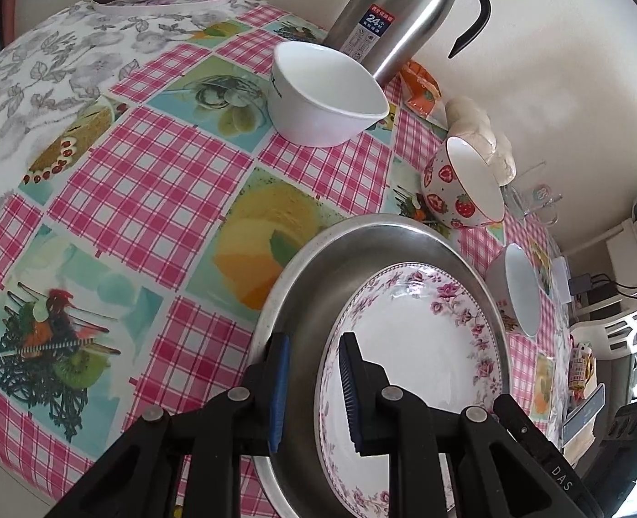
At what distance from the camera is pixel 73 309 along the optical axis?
119mm

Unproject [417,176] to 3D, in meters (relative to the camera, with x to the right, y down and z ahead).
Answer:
(0.121, -0.102, 0.318)

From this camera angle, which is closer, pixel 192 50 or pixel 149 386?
pixel 149 386

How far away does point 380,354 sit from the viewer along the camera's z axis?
172mm

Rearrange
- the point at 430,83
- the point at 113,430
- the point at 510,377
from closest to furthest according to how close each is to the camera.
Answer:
the point at 113,430 → the point at 510,377 → the point at 430,83

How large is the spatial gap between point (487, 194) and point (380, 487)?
0.334 meters

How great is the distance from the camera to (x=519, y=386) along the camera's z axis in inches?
11.65

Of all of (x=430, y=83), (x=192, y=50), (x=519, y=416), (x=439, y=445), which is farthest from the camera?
(x=430, y=83)

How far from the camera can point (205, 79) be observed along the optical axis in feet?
0.740

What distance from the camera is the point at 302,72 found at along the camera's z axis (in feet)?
0.799

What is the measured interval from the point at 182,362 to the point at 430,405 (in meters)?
0.176

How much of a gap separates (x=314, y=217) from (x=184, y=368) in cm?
14.8

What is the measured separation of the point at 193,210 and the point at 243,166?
0.056 metres

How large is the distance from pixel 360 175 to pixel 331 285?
15.4 centimetres

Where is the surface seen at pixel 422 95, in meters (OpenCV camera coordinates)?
(0.157, -0.248, 0.351)

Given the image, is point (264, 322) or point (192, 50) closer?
point (264, 322)

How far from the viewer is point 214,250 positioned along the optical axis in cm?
17.8

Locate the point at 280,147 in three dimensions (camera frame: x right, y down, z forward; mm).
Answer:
(-34, -100, 236)

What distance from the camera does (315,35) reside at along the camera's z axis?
36.1 centimetres

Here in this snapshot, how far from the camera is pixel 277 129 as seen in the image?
0.237 m

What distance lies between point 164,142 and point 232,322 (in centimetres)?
15.0

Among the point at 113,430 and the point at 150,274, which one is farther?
the point at 150,274

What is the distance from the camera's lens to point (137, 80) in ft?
0.623
